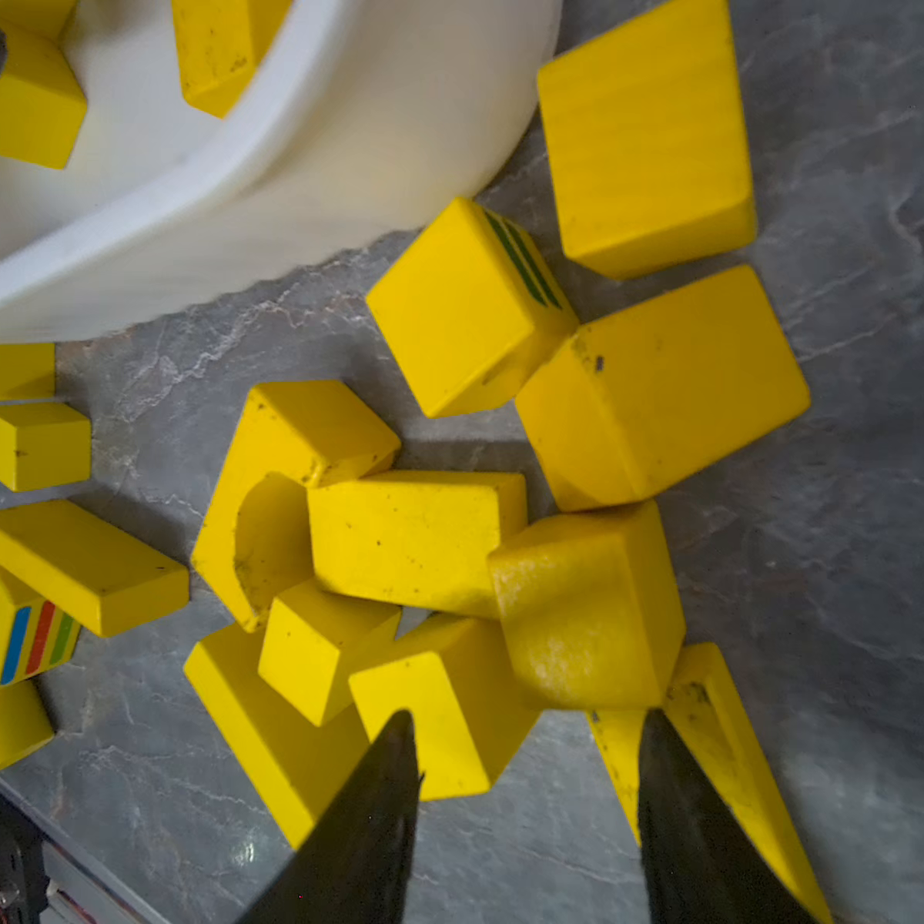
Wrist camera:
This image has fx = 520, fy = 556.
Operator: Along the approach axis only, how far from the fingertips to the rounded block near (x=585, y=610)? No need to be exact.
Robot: 1 cm
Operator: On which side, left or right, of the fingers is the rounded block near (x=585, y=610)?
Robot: right
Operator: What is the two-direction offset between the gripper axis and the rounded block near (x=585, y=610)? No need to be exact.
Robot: right: 1 cm and up: 2 cm
